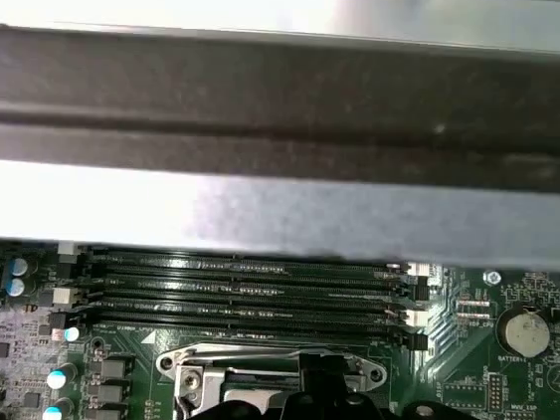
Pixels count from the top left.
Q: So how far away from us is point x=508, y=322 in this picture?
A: I'd say 172 millimetres.
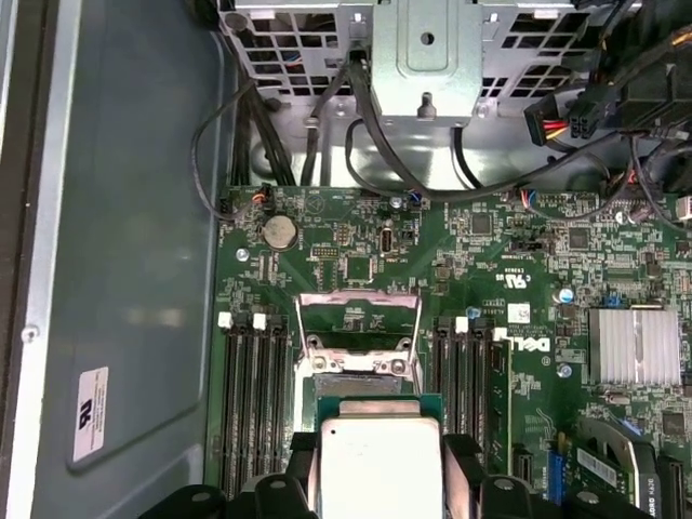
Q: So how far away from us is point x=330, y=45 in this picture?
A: I'd say 225 millimetres.
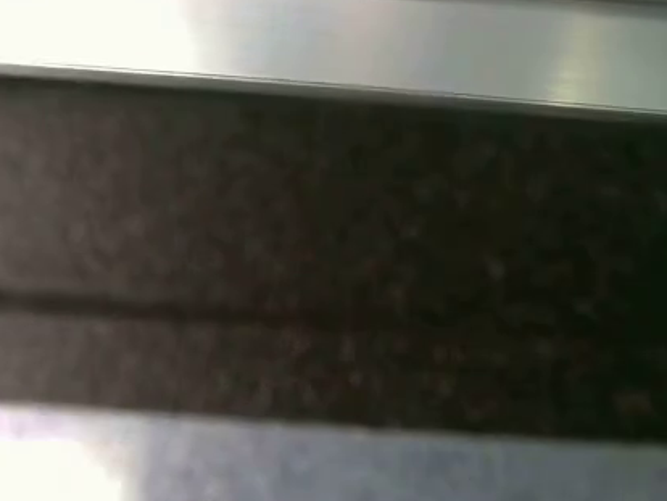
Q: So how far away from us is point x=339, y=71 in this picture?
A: I'd say 205 millimetres.
